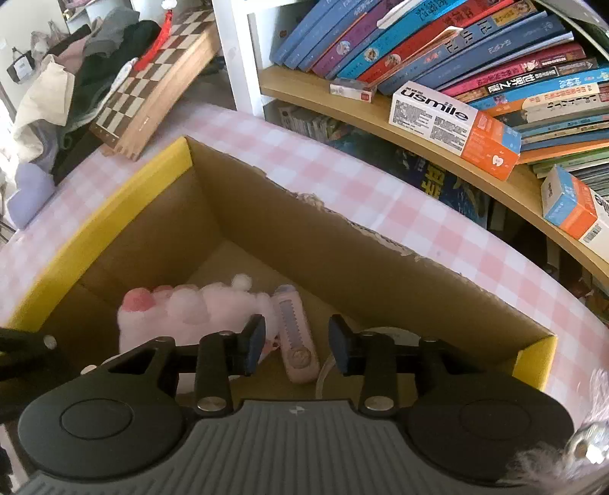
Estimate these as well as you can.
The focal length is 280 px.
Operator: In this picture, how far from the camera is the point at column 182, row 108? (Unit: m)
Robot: 0.404
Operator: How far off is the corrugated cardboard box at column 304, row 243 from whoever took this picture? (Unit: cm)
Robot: 16.1
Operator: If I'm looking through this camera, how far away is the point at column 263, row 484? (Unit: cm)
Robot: 3.5
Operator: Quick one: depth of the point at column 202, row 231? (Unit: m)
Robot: 0.226
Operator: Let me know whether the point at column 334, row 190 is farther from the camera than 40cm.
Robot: No
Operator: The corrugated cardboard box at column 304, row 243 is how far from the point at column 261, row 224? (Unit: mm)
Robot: 36
